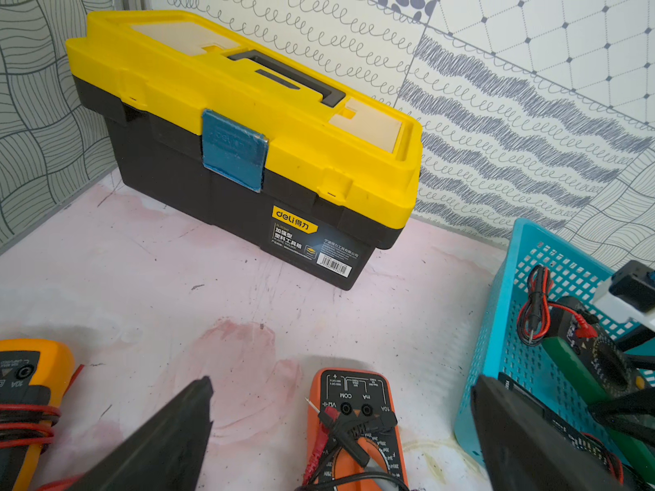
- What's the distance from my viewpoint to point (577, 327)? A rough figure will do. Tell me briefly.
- Somewhere near 29 cm.
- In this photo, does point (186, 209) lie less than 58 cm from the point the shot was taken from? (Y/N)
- Y
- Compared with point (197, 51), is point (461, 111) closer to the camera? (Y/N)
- N
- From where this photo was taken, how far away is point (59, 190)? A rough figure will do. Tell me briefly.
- That's 39 cm.
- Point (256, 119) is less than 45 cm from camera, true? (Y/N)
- Y
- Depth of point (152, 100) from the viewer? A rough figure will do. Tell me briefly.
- About 27 cm from the camera.
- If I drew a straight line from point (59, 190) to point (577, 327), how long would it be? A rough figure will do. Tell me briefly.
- I get 66 cm.
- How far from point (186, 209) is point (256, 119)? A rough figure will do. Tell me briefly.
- Best guess: 17 cm.
